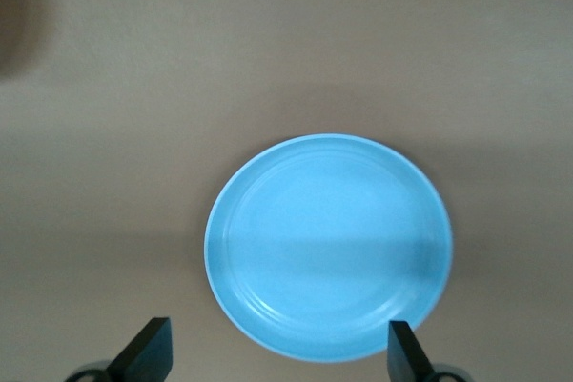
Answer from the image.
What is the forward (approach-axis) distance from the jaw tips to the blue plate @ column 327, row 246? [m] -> 0.153 m
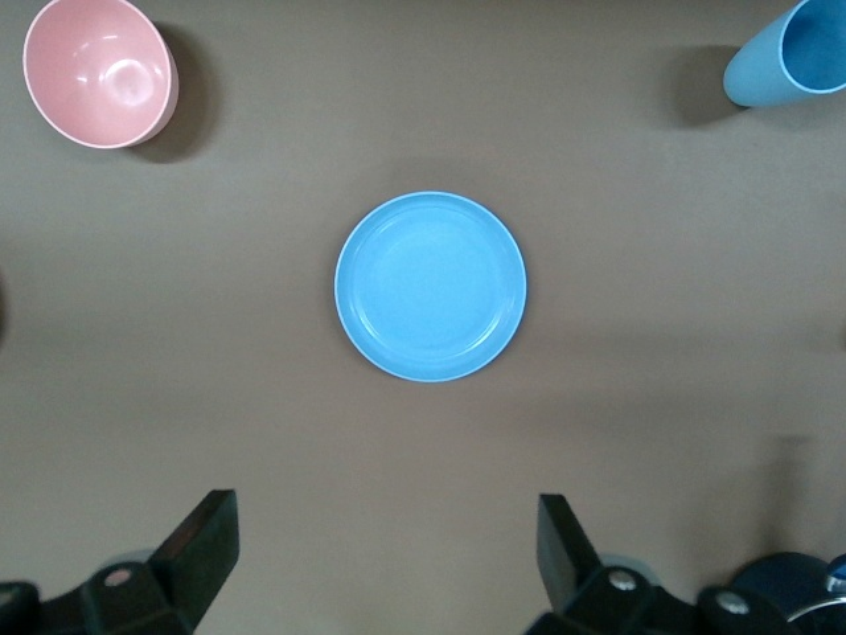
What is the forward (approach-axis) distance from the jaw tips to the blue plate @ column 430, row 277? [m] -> 0.392 m
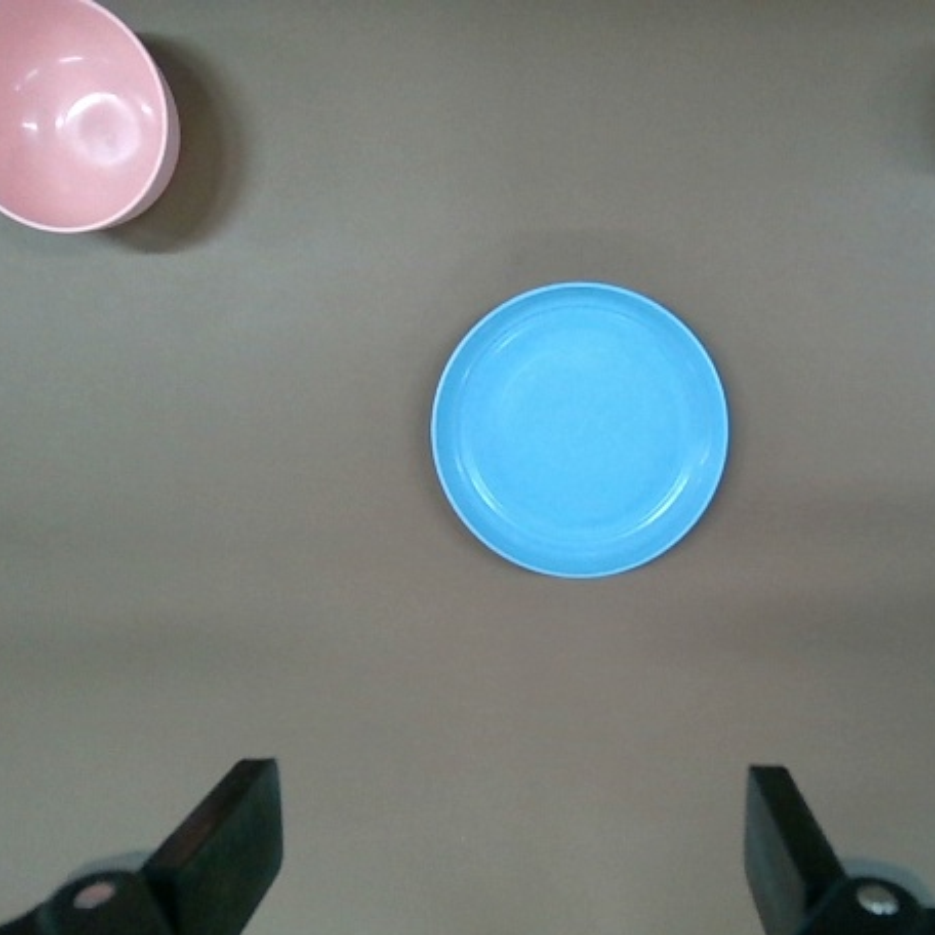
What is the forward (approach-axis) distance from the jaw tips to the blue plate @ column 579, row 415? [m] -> 0.394 m
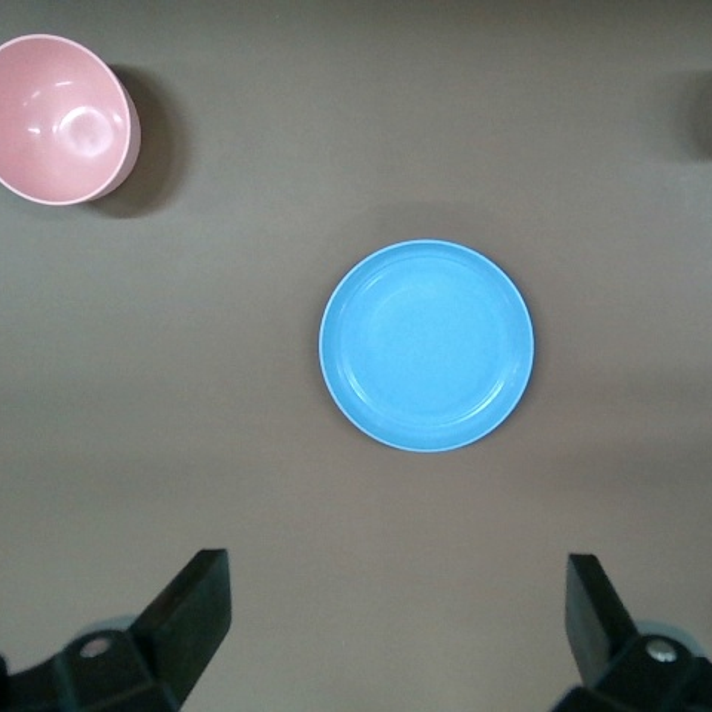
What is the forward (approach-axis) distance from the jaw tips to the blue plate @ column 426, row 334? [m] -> 0.392 m
